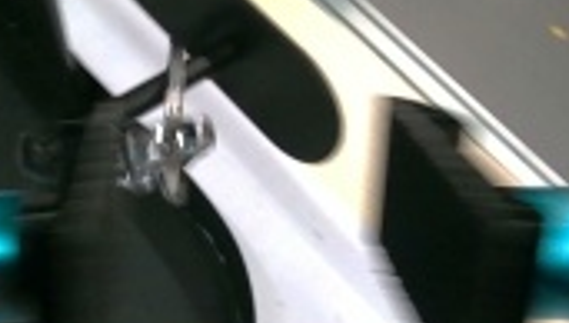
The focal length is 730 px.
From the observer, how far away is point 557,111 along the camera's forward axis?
4.167ft

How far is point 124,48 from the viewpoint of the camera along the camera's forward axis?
338 millimetres

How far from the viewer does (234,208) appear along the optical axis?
1.029ft

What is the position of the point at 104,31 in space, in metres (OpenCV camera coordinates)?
(-0.087, -0.063, 0.340)

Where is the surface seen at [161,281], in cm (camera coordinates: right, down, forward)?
(-4.9, 4.7, 28.3)

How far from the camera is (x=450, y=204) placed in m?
0.085

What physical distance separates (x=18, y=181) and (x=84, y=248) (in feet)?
0.794

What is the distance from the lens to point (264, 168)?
32.5cm

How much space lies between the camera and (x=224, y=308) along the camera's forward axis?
0.280 metres

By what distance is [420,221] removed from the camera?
9.2 cm

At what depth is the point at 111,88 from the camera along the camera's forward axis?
0.328m

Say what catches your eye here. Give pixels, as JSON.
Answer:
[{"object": "small silvery metal trinket", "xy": [168, 141]}]
